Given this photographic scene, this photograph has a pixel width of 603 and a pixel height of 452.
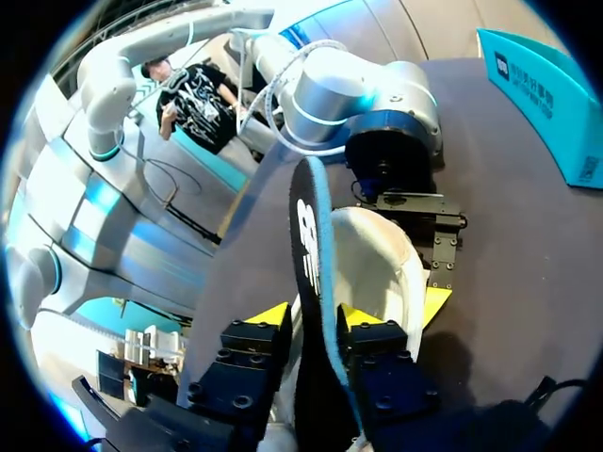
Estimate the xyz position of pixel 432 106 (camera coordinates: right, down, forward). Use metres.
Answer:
(0.148, -0.156, 0.180)

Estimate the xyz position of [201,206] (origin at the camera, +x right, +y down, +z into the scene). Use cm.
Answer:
(-134.0, -29.2, 204.9)

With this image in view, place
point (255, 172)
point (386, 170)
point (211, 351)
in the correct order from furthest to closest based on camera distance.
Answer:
1. point (255, 172)
2. point (211, 351)
3. point (386, 170)

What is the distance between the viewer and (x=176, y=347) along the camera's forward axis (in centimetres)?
119.2

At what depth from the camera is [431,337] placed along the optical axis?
0.450ft

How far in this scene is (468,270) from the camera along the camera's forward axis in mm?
146

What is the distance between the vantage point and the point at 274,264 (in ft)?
0.947

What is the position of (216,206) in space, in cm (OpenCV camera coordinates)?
(-120.4, -30.2, 219.4)

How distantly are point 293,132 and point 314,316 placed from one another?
0.312 m

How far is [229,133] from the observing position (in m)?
1.138

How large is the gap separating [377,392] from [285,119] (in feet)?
1.242

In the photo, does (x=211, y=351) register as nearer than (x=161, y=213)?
Yes

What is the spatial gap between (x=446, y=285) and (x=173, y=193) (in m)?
1.140

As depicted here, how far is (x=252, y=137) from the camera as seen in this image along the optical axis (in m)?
1.189

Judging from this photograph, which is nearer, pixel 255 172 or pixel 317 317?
pixel 317 317

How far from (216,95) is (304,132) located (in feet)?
4.043

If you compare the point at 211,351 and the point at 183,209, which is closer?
the point at 211,351

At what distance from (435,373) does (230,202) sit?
2.559m

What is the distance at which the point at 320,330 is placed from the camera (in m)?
0.089

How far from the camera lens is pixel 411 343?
0.084 metres

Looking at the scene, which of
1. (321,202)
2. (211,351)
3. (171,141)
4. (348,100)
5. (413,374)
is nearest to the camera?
(413,374)

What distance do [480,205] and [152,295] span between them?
870mm

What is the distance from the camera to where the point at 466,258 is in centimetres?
15.2
